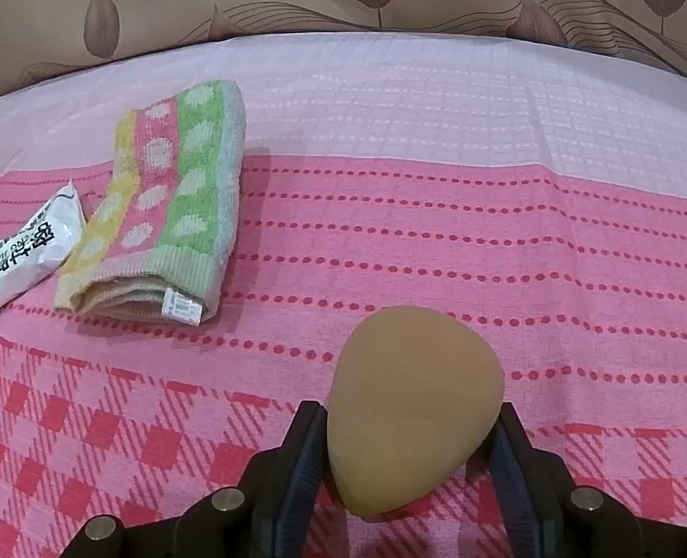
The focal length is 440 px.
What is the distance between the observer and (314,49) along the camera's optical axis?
326mm

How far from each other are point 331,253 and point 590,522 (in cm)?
13.1

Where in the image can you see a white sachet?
[6, 267]

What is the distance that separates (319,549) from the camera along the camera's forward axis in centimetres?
9.9

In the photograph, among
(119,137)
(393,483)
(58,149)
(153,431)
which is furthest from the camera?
(58,149)

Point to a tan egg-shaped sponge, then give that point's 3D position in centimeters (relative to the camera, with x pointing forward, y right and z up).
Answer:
(412, 418), at (8.8, 1.4, -2.9)

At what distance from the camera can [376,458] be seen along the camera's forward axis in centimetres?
8.8

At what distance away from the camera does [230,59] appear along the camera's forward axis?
33.7 cm

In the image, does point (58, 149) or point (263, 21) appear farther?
point (263, 21)

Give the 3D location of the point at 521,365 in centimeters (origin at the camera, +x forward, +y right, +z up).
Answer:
(12.9, 5.5, -2.7)

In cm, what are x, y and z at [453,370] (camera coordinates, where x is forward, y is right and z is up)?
(9.2, 2.4, -2.0)

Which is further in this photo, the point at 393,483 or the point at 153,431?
the point at 153,431

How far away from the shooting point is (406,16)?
333mm

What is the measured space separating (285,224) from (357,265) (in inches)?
1.56

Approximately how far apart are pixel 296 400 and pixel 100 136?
26.0cm

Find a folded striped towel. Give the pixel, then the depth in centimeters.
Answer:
[164,203], 16.5 centimeters

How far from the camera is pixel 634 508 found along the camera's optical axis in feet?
0.301

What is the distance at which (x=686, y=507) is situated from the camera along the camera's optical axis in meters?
0.087

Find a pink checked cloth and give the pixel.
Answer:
[624, 260]

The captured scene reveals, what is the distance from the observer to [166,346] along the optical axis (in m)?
0.147
